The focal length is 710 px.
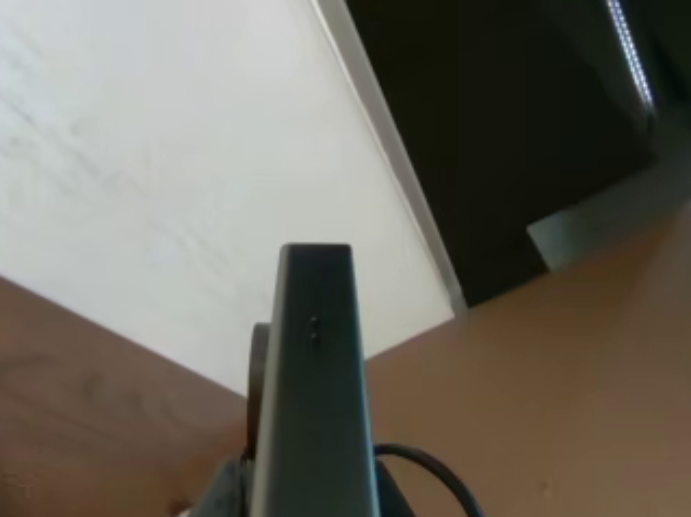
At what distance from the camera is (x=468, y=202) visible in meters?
0.922

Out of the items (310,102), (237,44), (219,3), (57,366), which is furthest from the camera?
(57,366)

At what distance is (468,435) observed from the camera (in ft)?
3.596

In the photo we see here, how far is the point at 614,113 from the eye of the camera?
0.892 meters

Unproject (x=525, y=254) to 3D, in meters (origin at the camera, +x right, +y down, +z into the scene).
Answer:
(0.276, -0.007, 1.096)

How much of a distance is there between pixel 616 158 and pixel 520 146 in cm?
20.3

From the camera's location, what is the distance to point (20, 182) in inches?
21.37

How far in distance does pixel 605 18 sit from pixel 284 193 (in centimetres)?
38.1

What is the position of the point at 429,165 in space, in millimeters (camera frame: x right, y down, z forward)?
(97, -108, 817)

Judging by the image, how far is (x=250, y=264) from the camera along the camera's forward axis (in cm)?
79.0

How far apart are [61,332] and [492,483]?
672mm

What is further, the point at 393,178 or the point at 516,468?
the point at 516,468

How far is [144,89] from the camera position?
0.515 meters

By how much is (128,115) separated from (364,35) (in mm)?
213

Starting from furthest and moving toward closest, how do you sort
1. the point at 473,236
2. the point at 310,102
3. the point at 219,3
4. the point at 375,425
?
the point at 375,425, the point at 473,236, the point at 310,102, the point at 219,3

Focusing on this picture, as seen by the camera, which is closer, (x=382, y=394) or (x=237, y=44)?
(x=237, y=44)

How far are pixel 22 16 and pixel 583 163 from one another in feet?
2.459

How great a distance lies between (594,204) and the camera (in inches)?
41.98

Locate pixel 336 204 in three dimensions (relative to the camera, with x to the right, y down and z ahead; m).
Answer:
(-0.010, -0.058, 0.756)

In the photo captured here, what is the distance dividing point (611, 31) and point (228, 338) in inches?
23.19

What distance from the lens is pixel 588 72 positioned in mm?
796

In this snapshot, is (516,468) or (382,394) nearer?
(516,468)

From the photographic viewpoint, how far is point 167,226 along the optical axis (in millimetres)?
669
